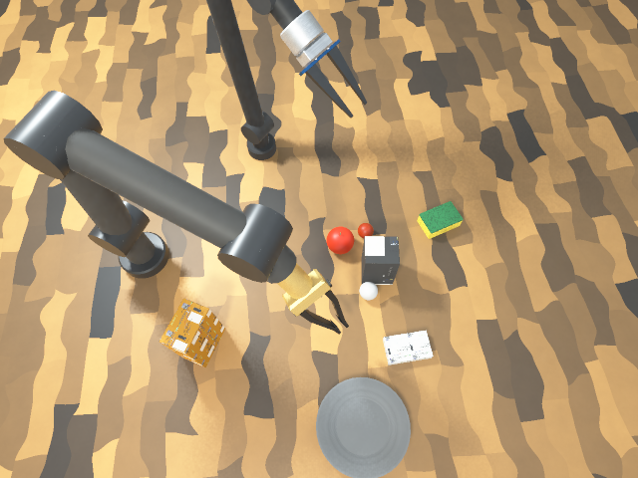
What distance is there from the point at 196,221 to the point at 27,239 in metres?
0.738

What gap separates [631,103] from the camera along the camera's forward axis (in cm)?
127.7

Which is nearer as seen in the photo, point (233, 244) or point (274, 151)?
point (233, 244)

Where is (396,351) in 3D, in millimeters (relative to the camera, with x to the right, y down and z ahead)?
(169, 245, 949)

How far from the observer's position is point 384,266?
94.1 centimetres

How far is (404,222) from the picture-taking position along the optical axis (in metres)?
1.116

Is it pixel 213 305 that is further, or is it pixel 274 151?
pixel 274 151

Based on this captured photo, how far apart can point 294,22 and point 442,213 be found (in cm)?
57.1

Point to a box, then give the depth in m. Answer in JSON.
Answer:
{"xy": [193, 333], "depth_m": 0.844}

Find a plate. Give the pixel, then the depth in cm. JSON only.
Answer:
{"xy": [363, 428], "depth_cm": 89.6}

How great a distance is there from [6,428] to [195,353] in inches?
17.57

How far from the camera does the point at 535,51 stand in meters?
1.384

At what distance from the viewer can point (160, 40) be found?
145.1 centimetres

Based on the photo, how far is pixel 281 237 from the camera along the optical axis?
68.1 cm

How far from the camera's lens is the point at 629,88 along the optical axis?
4.277 feet

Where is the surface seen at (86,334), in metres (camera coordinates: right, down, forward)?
(-0.538, 0.220, 1.004)

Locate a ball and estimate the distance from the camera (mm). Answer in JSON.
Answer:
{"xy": [368, 291], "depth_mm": 991}

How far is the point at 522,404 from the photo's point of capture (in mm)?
913

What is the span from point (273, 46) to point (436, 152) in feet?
2.137

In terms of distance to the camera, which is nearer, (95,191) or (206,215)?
(206,215)
